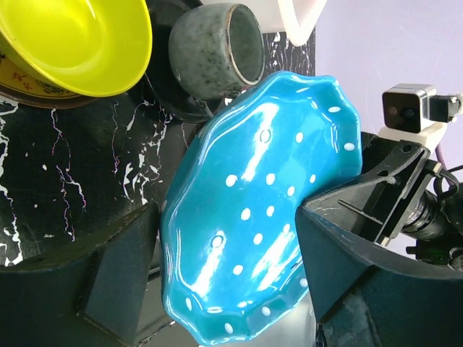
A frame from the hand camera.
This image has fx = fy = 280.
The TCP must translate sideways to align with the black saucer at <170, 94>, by 6.6 cm left.
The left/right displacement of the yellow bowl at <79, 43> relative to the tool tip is 12.1 cm left.
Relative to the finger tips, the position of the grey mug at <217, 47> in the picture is higher.
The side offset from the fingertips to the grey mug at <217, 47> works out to 1.3 cm left.
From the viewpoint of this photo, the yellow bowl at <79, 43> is 22.2 cm away.
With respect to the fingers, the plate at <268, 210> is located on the right.
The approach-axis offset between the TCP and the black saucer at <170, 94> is 18.0 cm.
